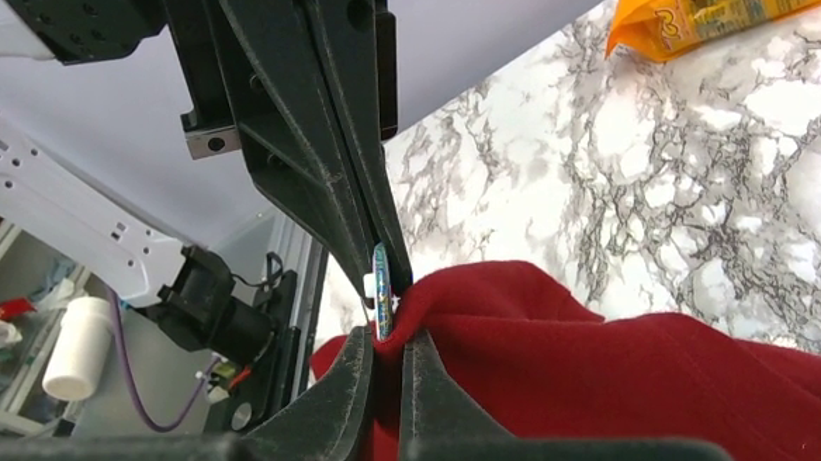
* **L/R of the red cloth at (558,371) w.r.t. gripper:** right
